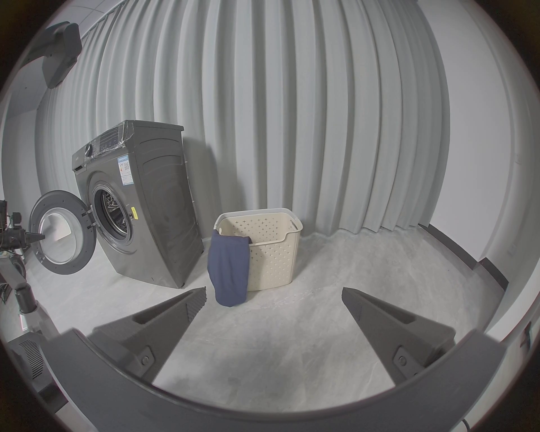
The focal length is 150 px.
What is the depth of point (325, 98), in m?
0.752
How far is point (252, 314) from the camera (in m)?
0.591
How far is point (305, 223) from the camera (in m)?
1.097
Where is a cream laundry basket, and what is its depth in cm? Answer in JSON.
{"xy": [274, 230], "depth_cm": 84.4}
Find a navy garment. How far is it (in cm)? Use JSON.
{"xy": [229, 251], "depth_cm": 52.8}
